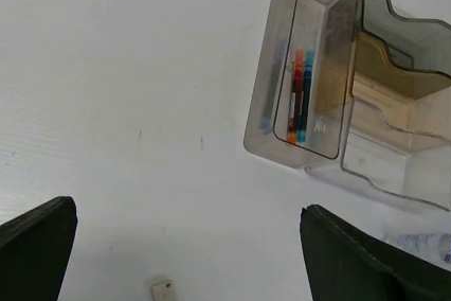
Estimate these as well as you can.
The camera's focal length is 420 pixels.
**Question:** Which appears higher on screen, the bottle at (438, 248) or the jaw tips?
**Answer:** The jaw tips.

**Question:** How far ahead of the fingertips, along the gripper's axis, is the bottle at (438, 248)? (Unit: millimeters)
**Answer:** 120

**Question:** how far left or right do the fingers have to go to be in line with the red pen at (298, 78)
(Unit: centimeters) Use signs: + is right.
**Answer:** 11.3

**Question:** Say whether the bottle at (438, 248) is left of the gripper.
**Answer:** Nope.

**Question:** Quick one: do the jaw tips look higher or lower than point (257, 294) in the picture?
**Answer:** Higher.

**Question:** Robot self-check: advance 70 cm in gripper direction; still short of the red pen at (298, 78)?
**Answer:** Nope.

